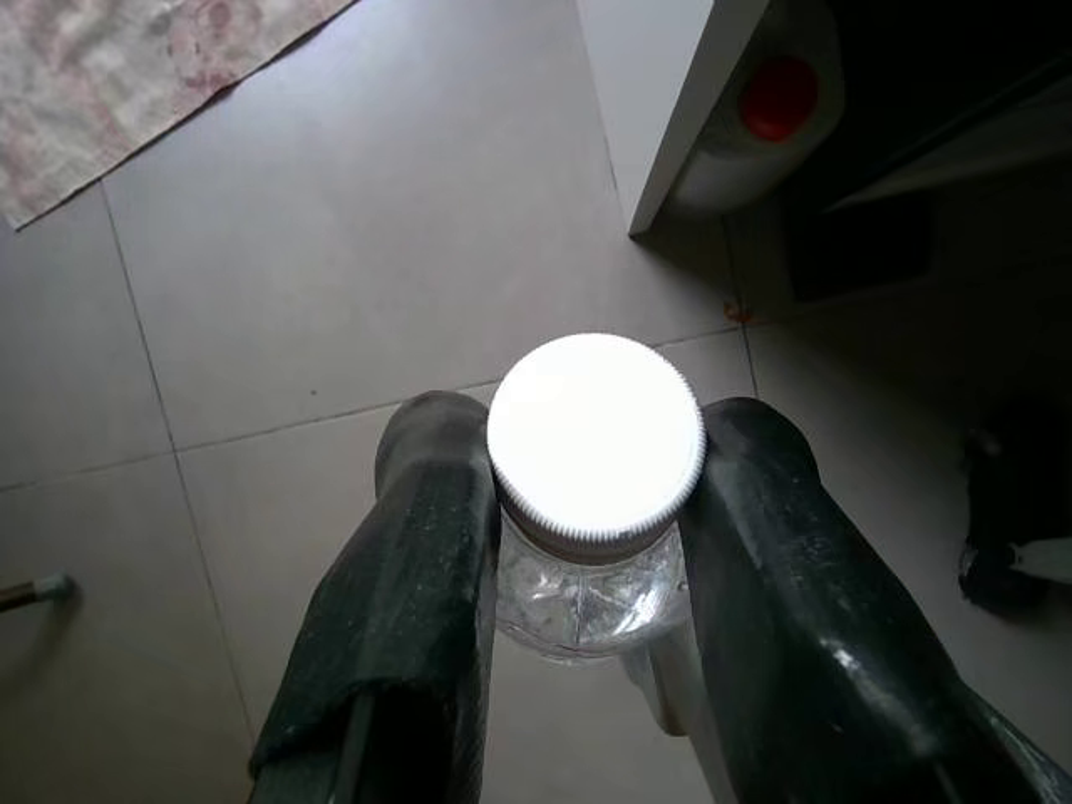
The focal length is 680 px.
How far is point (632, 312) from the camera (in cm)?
62.3
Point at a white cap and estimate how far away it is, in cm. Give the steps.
Pixel: (597, 439)
Endpoints: (497, 474), (700, 418)
Span in the image = √((700 - 497)² + (474 - 418)²) = 211 px
Physical span ≈ 2.6 cm
Distance from the camera = focal length × physical span / span in the image = 680 × 2.6 / 211 = 8.4 cm
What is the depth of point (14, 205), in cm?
68.5
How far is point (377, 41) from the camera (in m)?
0.623
